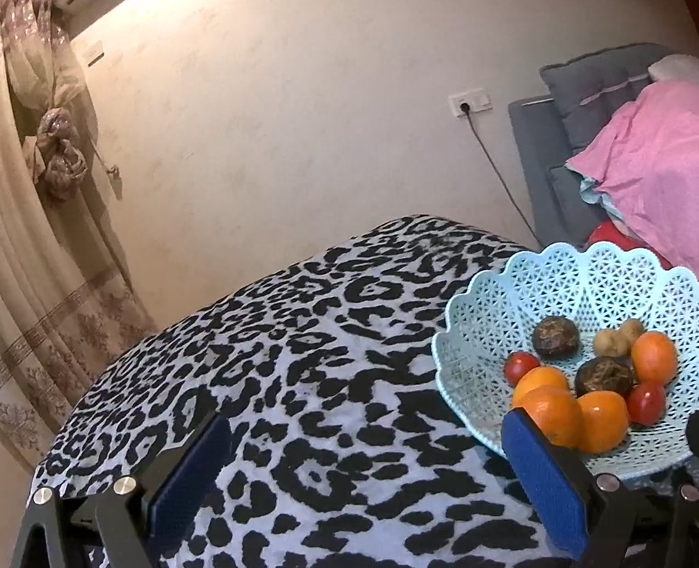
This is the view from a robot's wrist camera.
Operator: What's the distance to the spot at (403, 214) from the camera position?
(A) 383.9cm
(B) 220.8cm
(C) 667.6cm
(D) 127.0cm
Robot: D
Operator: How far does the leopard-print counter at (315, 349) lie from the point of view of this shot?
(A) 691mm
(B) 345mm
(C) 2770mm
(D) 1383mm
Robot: B
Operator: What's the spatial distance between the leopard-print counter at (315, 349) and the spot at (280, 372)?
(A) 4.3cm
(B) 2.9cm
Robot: A
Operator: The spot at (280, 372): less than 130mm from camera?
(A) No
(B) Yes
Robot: A
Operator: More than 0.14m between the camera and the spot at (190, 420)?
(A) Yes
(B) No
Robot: A
